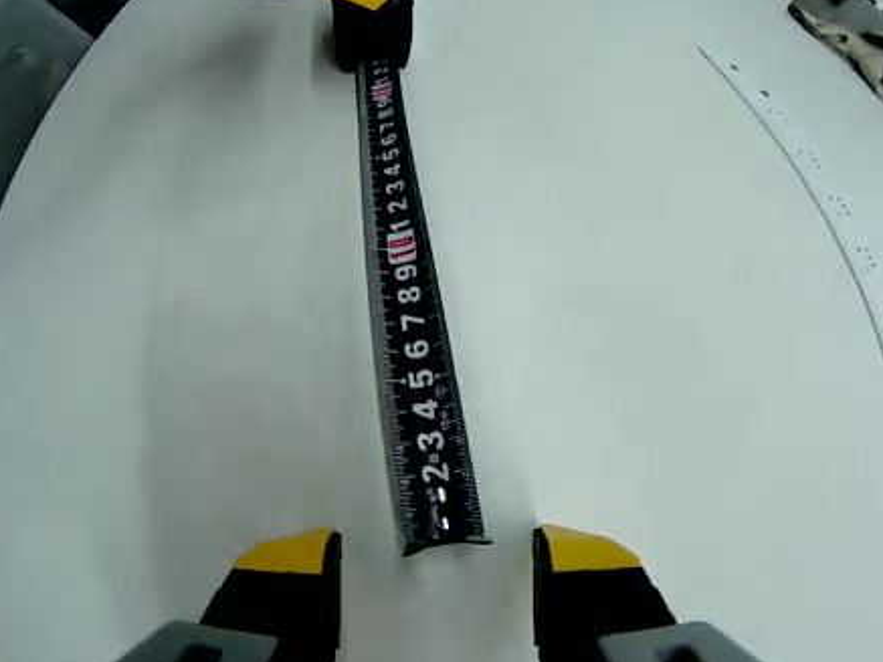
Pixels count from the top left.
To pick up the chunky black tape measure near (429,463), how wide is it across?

around 2.4 cm

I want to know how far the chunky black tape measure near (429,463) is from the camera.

around 12.2 cm

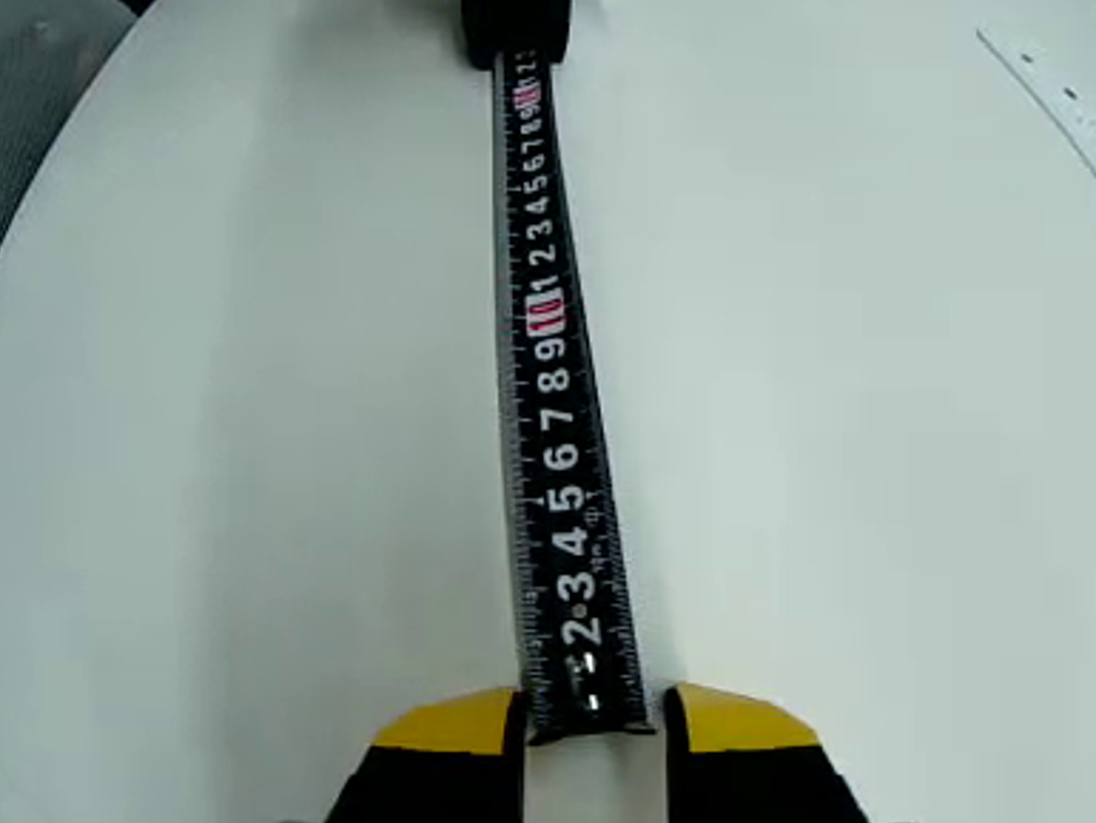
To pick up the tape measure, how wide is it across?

around 2.4 cm

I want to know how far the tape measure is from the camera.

around 11.6 cm

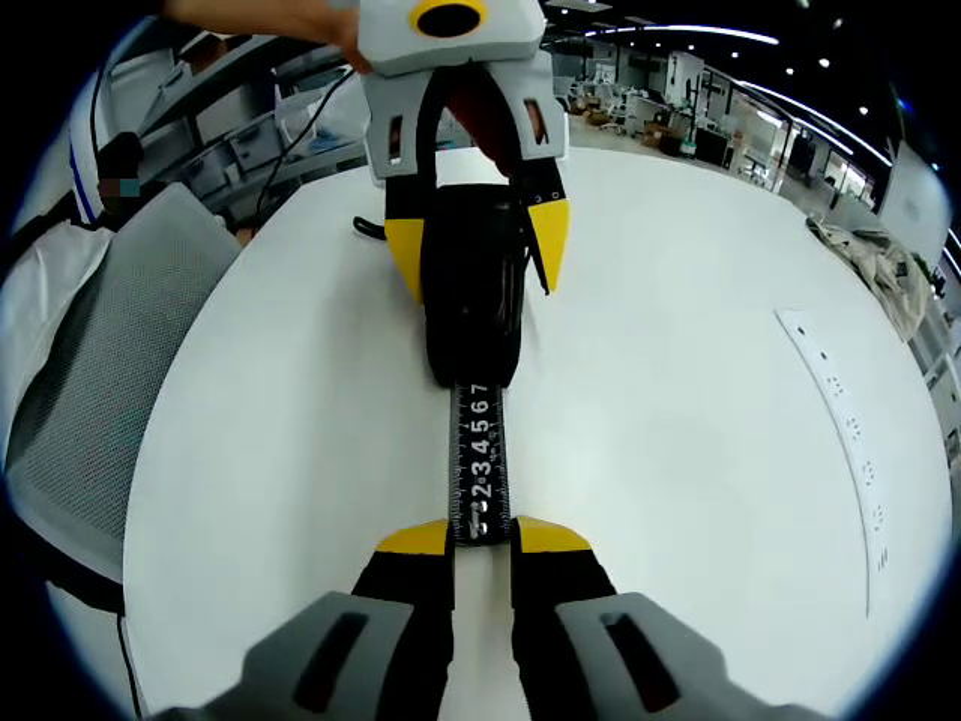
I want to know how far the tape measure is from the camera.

around 12.9 cm

